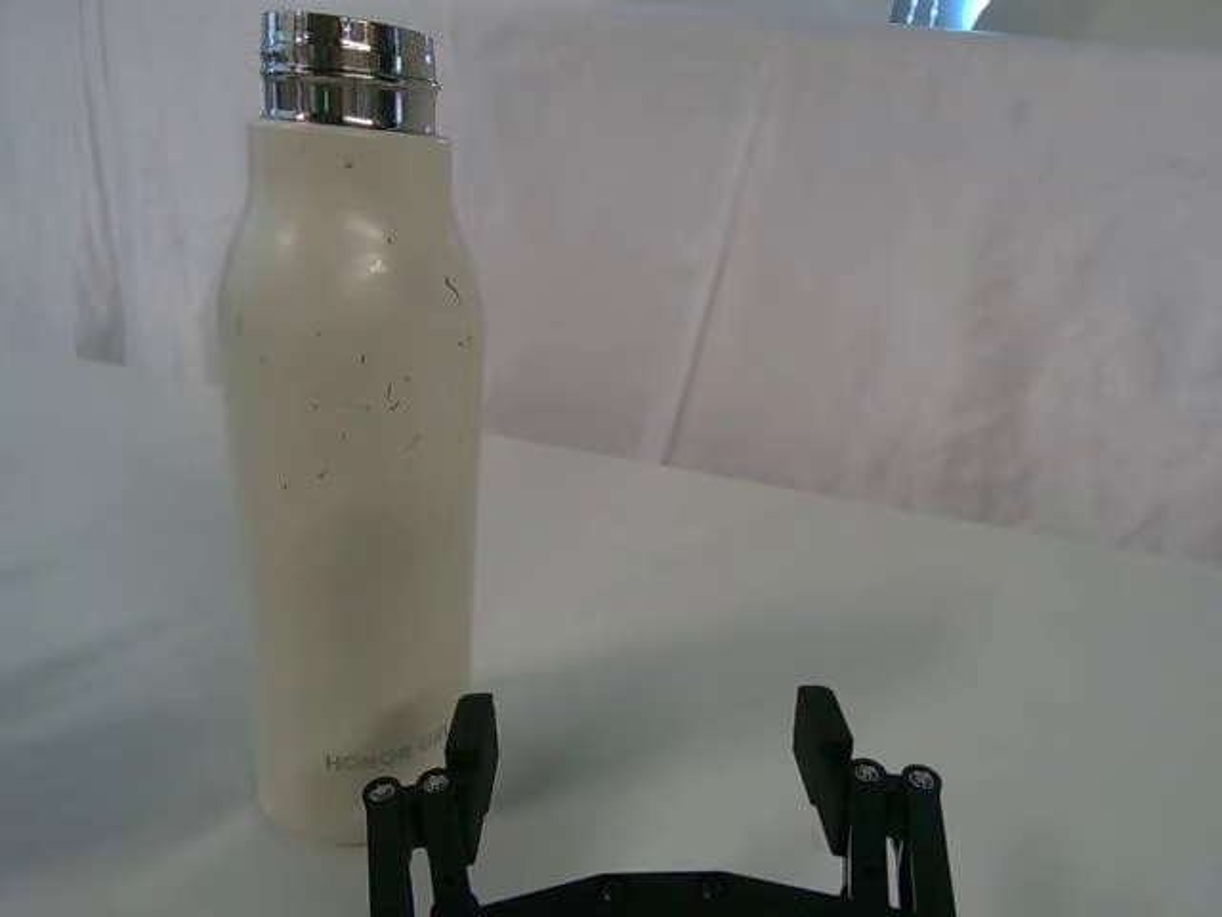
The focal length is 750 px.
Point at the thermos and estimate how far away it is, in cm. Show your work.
Pixel: (354, 461)
Opposite edges: (230, 427), (480, 427)
Span in pixels = 480 − 230 = 250 px
True span ≈ 6.1 cm
Distance from the camera = focal length × true span ÷ span in pixels = 750 × 6.1 ÷ 250 = 18.3 cm
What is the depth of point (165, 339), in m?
0.681
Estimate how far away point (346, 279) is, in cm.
16.9
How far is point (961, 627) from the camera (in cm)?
39.0
